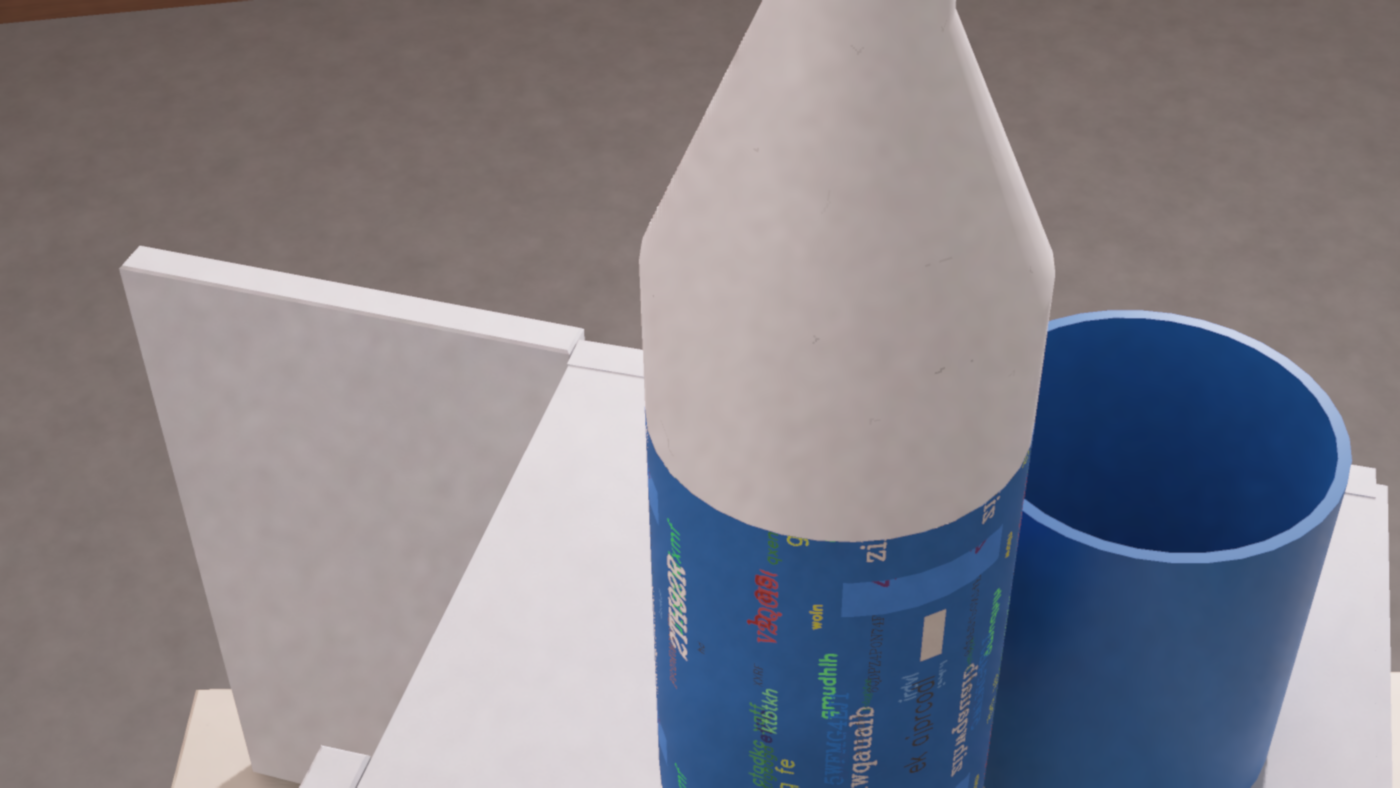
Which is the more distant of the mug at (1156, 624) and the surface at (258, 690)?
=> The surface at (258, 690)
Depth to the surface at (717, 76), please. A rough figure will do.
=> ~276 centimetres
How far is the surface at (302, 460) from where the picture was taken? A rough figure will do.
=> ~69 centimetres
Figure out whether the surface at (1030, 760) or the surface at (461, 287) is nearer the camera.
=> The surface at (1030, 760)
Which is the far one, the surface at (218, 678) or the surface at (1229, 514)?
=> The surface at (218, 678)
